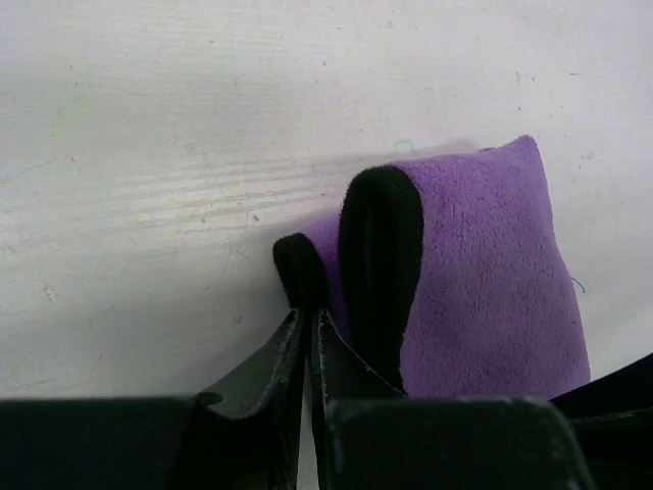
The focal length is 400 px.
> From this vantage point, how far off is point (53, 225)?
Approximately 12.6 centimeters.
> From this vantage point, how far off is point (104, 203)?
Approximately 13.3 centimeters.
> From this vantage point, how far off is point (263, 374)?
Approximately 8.6 centimeters.
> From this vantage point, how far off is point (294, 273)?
Approximately 14.8 centimeters.
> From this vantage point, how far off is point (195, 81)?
Approximately 15.1 centimeters.
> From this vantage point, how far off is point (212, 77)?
Approximately 15.4 centimeters.
